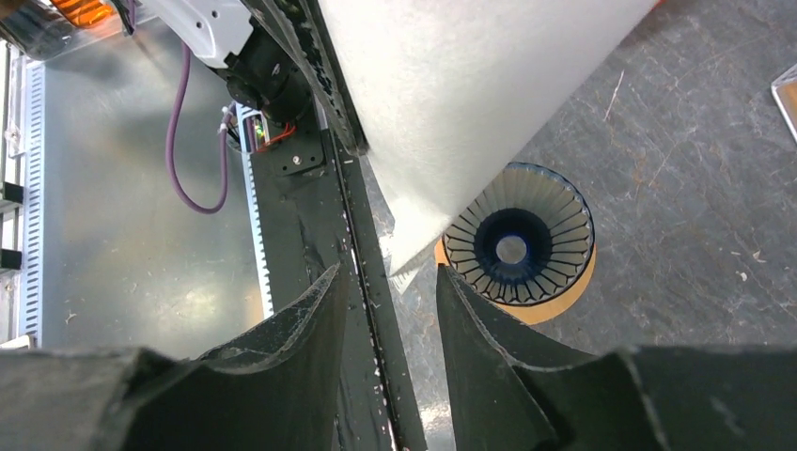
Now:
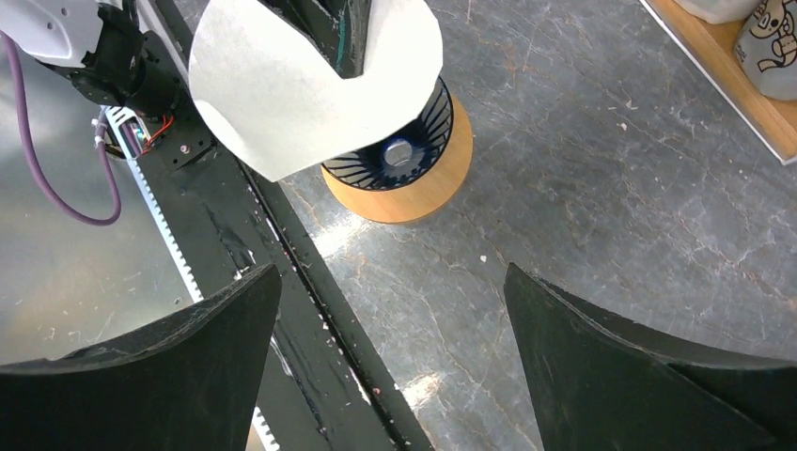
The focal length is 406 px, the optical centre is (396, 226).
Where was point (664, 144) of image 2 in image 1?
[786, 310]
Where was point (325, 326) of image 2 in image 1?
[377, 372]
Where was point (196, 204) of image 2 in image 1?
[292, 214]
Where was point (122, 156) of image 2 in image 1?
[239, 148]
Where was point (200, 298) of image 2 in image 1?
[274, 302]
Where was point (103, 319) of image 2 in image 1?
[178, 291]
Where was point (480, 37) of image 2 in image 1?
[614, 138]
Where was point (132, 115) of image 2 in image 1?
[259, 113]
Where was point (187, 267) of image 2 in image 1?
[266, 270]
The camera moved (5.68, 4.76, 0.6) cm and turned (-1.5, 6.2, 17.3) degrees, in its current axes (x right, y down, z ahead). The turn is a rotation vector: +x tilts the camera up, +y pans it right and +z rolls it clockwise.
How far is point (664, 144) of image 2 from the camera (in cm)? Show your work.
Match in image 1: (786, 310)
Lens distortion: small
Corrected for the turn = (786, 310) rotated by (1.5, -6.2, -17.3) degrees = (714, 190)
Shift in x = 714 - 664 = 50 px
Pixels from centre = 714 - 396 = 318 px
Depth = (focal length * move right - pixels from centre * move ahead) / shift = (406 * 5.68 - 318 * 0.6) / 50 = (2306.08 - 190.8) / 50 = 2115.28 / 50 = 42.3 cm
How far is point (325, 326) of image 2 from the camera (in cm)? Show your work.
Match in image 1: (377, 372)
Lens distortion: small
Corrected for the turn = (377, 372) rotated by (1.5, -6.2, -17.3) degrees = (376, 367)
Shift in x = 376 - 325 = 51 px
Pixels from centre = 376 - 396 = -20 px
Depth = (focal length * move right - pixels from centre * move ahead) / shift = (406 * 5.68 - (-20) * 0.6) / 51 = (2306.08 - (-12)) / 51 = 2318.08 / 51 = 45.5 cm
